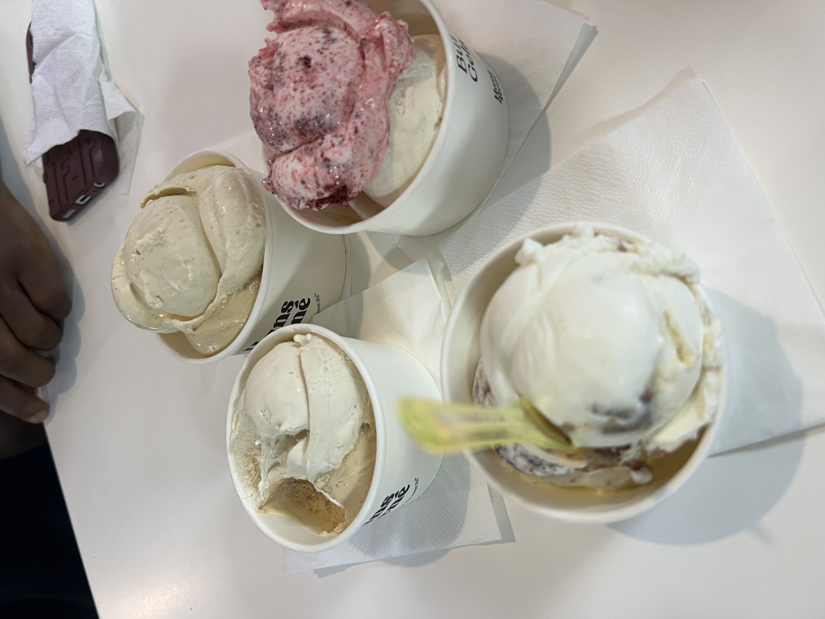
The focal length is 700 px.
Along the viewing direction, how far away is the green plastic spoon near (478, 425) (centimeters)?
21.2 cm
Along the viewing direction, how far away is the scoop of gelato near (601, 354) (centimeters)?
20.4 cm
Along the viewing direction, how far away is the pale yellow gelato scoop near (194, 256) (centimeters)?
30.4 cm
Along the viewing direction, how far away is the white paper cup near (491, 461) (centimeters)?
24.0 cm
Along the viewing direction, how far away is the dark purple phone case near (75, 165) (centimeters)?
42.6 cm
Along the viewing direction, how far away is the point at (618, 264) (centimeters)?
21.7 cm
